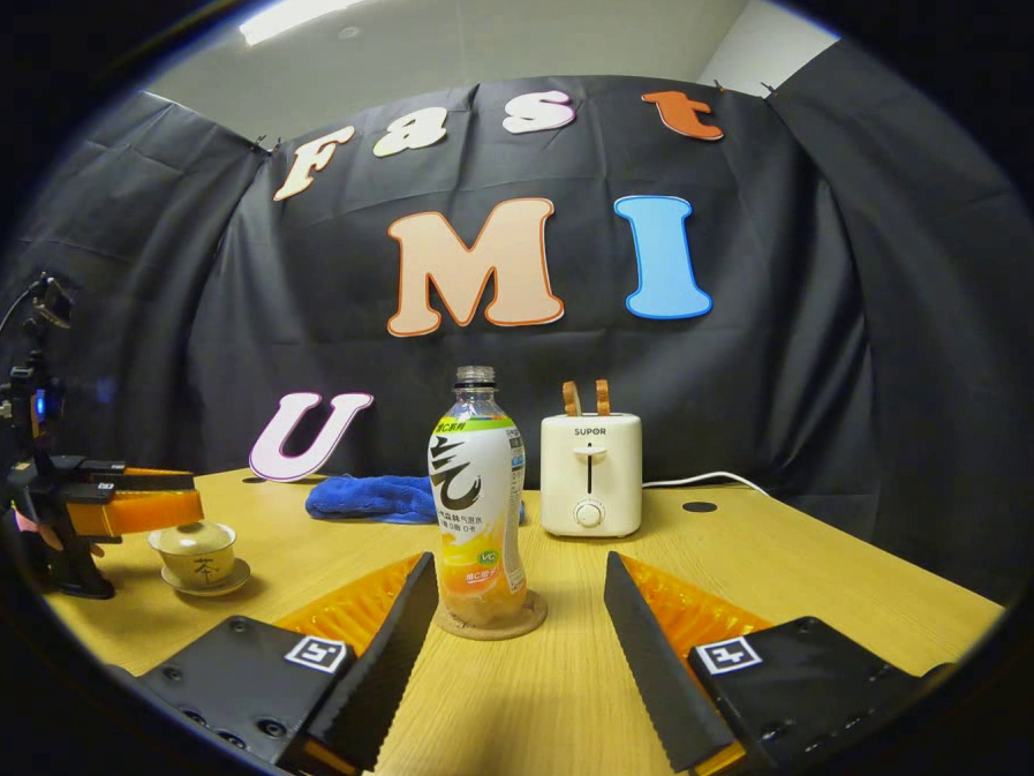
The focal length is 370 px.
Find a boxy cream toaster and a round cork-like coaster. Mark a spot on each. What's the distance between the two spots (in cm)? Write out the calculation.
Boxy cream toaster: pixel (589, 474), depth ≈ 42.7 cm
Round cork-like coaster: pixel (491, 623), depth ≈ 22.8 cm
Difference in the image plane ≈ 13.3 cm
Depth difference = 42.7 − 22.8 = 19.9 cm
Total distance = √(difference in the image plane² + depth difference²) = √(13.3² + 19.9²) = 23.9 cm
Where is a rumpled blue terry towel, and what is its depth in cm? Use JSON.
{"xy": [368, 497], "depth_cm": 46.9}
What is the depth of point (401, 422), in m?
0.779
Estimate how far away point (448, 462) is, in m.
0.219
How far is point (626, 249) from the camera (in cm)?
67.2
